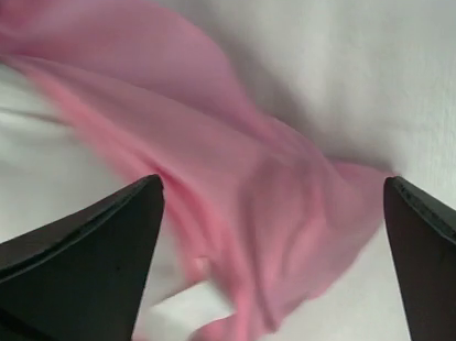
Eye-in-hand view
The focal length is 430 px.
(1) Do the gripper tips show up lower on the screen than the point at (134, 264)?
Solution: No
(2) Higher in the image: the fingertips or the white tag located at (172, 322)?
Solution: The fingertips
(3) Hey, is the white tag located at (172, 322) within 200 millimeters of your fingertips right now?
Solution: Yes
